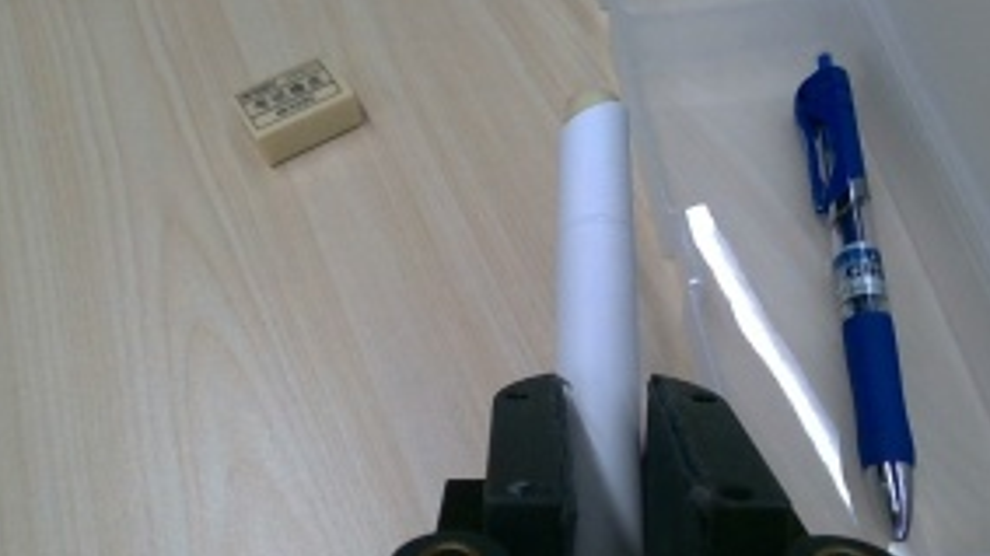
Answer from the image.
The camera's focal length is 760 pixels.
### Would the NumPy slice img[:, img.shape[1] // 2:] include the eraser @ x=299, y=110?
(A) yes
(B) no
B

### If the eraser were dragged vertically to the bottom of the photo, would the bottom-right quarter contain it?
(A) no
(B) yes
A

